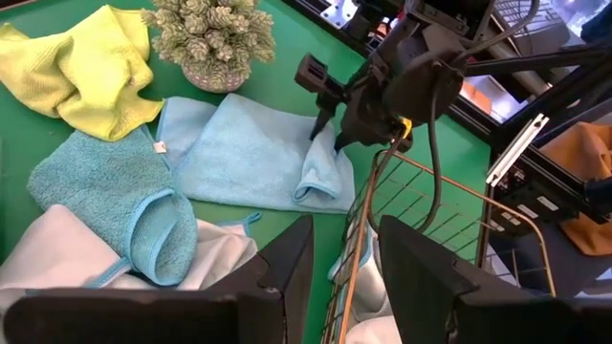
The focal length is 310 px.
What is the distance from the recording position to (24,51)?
30.8 cm

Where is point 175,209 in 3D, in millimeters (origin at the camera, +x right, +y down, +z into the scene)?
(-128, 33, 296)

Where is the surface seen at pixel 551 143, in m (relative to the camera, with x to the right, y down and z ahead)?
(0.901, -0.116, 1.138)

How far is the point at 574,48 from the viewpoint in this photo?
1.565 ft

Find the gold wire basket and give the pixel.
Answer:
[382,191]

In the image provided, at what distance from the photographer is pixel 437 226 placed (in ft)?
1.552

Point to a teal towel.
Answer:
(96, 181)

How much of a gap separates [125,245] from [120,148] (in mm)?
121

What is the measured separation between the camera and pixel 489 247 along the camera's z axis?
0.502 m

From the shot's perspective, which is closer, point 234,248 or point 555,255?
point 234,248

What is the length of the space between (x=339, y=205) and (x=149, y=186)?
228 millimetres

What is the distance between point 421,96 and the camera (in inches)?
11.13

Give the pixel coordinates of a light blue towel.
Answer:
(249, 153)

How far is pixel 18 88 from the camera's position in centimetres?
31.5

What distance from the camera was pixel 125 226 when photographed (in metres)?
0.254

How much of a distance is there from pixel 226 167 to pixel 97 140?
0.136m

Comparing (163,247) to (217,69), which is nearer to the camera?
(163,247)

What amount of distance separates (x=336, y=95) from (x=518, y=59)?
14.49 inches

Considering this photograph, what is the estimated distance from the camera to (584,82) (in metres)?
0.484
